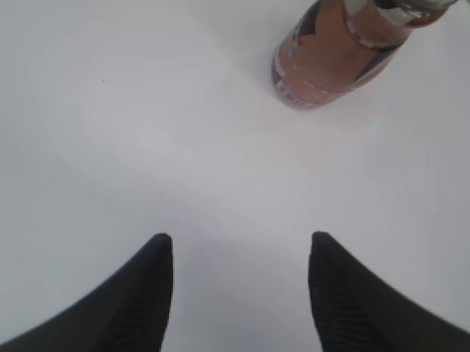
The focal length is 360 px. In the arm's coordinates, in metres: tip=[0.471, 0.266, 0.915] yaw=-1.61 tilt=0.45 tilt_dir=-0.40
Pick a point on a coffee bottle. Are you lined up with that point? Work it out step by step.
Coffee bottle: pixel (330, 55)
Going straight down, the gripper lands at: (205, 218)
Gap right in the image ~ 0.057 m
Gap up in the image ~ 0.094 m
Image right, in the arm's axes = (cos(yaw), sin(yaw)) = (cos(-1.61), sin(-1.61)) = (-0.039, -0.999)
Image up, in the arm's axes = (-sin(yaw), cos(yaw)) = (0.999, -0.039)
Move = gap right * image right + gap up * image up = 0.057 * (-0.039, -0.999) + 0.094 * (0.999, -0.039) = (0.092, -0.061) m
New position = tip + move = (0.471, 0.266) + (0.092, -0.061) = (0.563, 0.205) m
Distance to move = sqrt(0.092**2 + (-0.061)**2) = 0.110 m
Lined up (within 0.02 m)? 0.110 >= 0.02, so no
